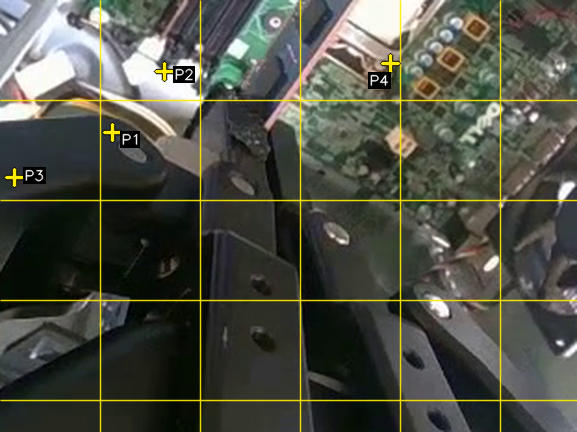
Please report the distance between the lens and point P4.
The distance from the camera to point P4 is 0.365 metres.
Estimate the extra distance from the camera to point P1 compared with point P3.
The range offset of point P1 beyond point P3 is 0.023 metres.
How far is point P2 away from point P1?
The real-world distance between point P2 and point P1 is approximately 0.262 metres.
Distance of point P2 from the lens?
The camera sees point P2 at a depth of 0.364 metres.
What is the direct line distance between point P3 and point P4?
A straight line from point P3 to point P4 would be 0.297 metres long.
